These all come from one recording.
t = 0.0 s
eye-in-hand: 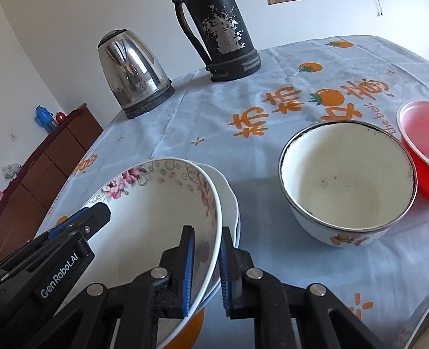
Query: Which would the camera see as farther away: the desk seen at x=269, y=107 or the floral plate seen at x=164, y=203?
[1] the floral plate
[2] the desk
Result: [2] the desk
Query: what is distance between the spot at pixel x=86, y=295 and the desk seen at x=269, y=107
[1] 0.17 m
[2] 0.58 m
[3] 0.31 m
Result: [3] 0.31 m
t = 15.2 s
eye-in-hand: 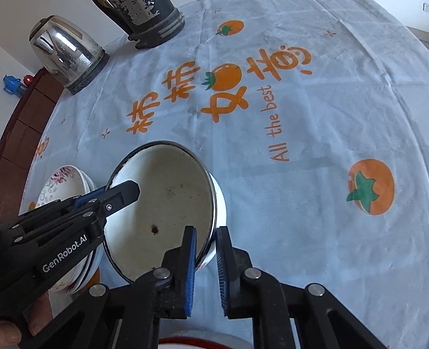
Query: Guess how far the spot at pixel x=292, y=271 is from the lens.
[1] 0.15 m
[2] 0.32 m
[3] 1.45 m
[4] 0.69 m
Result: [1] 0.15 m
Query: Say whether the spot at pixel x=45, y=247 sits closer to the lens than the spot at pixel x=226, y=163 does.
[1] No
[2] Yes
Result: [2] Yes
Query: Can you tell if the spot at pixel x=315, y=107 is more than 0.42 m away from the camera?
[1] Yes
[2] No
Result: [2] No
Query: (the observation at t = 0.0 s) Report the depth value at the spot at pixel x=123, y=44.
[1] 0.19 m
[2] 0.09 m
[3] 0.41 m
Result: [3] 0.41 m
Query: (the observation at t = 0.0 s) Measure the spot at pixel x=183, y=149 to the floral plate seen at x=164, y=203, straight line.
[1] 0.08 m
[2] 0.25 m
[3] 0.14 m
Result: [3] 0.14 m
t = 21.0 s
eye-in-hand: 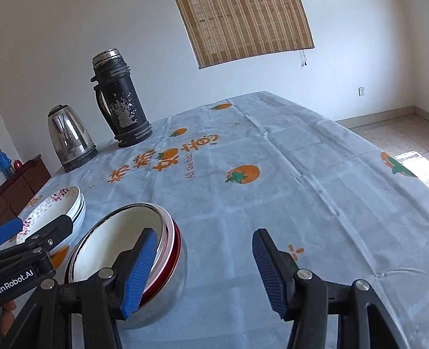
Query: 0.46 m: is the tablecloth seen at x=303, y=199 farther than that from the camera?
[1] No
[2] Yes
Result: [1] No
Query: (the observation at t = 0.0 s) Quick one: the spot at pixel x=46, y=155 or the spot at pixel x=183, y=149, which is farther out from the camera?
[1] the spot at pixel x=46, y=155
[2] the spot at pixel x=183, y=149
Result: [1] the spot at pixel x=46, y=155
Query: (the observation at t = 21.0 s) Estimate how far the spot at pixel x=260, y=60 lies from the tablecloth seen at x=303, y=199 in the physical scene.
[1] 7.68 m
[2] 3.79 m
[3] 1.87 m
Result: [3] 1.87 m
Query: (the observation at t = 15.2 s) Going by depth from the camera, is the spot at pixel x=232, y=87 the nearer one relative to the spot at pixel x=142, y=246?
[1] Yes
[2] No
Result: [2] No
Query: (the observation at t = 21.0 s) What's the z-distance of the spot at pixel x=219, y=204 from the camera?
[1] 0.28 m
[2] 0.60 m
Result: [1] 0.28 m
